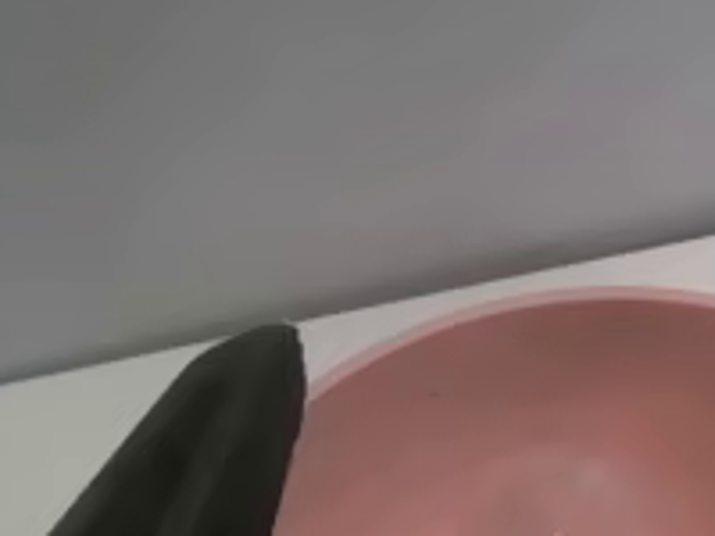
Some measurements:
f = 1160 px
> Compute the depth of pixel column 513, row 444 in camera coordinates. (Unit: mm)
Its depth is about 213mm.
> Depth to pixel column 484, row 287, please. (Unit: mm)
298mm from the camera.
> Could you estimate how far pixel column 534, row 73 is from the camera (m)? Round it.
I'd say 0.25m.
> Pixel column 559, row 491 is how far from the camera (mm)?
I'd estimate 217mm.
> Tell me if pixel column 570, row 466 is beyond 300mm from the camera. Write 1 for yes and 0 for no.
0
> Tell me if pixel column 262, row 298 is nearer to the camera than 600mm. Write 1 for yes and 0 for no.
1
